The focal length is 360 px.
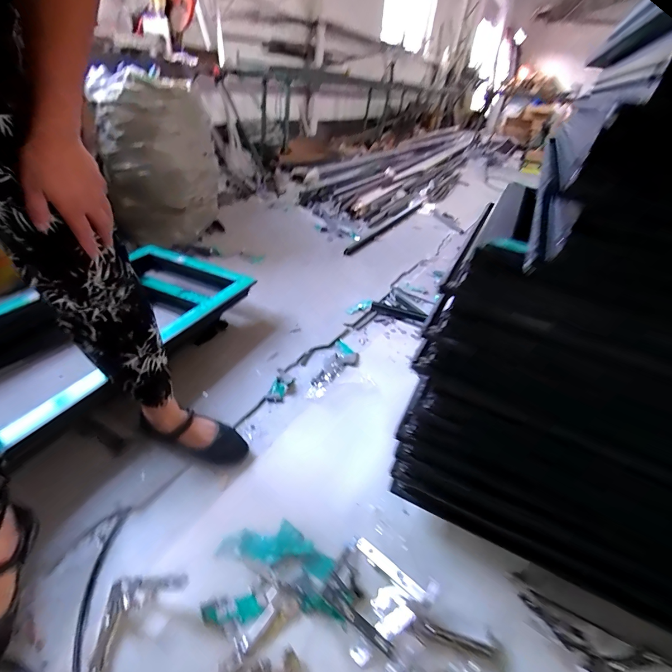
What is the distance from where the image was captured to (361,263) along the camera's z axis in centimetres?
178.2

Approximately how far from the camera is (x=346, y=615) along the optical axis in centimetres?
55.7

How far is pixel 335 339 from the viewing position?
123.5 centimetres

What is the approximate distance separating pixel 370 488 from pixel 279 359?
0.466 m

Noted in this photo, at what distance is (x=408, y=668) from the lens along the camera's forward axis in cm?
52.1

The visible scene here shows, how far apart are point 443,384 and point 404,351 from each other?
0.677 meters

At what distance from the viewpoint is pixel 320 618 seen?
1.895ft

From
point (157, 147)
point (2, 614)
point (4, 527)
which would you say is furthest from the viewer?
point (157, 147)

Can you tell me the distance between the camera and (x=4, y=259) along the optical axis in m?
1.153

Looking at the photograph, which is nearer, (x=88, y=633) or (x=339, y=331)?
(x=88, y=633)

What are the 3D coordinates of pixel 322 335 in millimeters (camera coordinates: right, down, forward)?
(-49, -3, 1271)

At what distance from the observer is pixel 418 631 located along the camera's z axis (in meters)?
0.570

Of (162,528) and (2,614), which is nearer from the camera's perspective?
(2,614)

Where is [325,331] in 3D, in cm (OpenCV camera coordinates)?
(-3.9, -1.7, 129.0)

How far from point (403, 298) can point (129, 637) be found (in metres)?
1.263

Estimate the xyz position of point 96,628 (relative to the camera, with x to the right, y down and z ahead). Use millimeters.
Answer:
(-367, 447, 545)

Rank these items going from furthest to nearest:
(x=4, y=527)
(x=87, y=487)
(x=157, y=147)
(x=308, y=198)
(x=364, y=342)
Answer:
(x=308, y=198), (x=157, y=147), (x=364, y=342), (x=87, y=487), (x=4, y=527)

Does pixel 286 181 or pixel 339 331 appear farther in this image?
pixel 286 181

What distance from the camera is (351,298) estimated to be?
145.2 centimetres

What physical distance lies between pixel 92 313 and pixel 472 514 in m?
0.716

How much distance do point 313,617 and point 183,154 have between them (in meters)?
1.578

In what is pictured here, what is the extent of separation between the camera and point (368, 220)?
2.225 m

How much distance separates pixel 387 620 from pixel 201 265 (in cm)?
113.8
